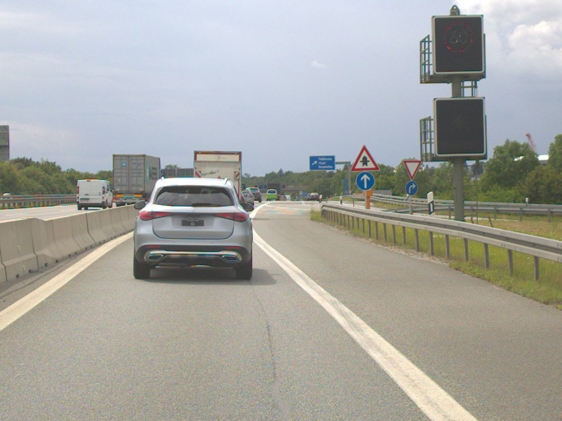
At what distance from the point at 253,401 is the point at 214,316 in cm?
656

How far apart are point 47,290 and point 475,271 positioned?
902cm

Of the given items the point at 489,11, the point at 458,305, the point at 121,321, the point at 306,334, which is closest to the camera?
the point at 306,334

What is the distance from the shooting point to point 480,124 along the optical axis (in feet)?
138

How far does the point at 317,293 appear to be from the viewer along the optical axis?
2084cm

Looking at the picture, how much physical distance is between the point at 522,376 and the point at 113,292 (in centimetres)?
939

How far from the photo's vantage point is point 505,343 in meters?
15.0

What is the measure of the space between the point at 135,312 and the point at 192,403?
7.24 m

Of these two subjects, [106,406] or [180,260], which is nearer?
[106,406]

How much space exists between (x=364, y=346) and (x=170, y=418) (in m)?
4.53

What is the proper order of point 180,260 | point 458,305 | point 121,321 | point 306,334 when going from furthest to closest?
point 180,260
point 458,305
point 121,321
point 306,334

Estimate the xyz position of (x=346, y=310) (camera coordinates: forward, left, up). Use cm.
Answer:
(1827, -79, -120)

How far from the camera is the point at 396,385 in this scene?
450 inches

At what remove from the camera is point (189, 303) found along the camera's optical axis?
19.0m

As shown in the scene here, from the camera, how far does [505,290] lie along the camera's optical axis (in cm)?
2218

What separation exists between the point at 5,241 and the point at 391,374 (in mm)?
11402

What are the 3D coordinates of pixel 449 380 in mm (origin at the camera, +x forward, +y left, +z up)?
(11851, -1305, -1318)

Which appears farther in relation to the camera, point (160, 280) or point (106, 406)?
point (160, 280)

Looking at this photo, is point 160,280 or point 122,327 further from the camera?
point 160,280

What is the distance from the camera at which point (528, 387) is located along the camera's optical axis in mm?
11517

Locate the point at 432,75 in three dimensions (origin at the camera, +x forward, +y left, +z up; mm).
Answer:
(44051, -4383, 3878)

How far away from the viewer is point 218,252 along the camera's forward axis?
73.9 feet

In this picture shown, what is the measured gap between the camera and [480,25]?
41909mm
